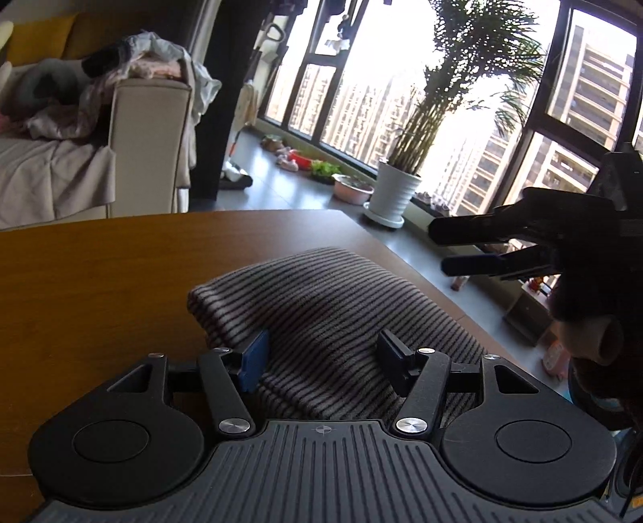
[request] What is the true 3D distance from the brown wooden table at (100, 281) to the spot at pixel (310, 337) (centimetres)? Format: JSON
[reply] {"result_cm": 18.6}
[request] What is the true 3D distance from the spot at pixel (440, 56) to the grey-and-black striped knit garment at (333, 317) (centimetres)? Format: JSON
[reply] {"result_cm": 225.3}
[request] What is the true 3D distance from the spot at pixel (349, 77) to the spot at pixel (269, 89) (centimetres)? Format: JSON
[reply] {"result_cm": 159.7}
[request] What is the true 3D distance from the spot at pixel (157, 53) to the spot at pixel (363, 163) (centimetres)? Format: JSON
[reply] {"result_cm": 222.0}
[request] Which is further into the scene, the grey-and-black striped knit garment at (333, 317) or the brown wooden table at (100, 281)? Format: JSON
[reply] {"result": "brown wooden table"}
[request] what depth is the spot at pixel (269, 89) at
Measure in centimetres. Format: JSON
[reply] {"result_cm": 365.1}
